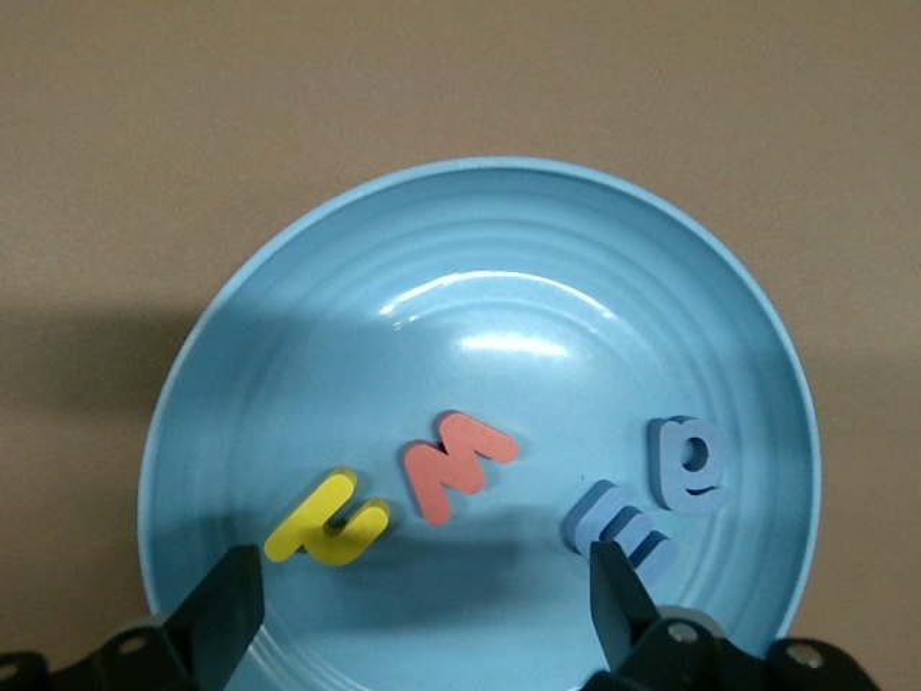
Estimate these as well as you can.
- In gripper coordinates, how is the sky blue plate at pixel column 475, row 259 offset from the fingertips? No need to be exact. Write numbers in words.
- Right: one centimetre, up: nine centimetres, forward: two centimetres
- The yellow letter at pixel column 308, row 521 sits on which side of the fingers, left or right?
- Left
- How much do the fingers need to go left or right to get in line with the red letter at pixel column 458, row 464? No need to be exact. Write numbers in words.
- Right: one centimetre
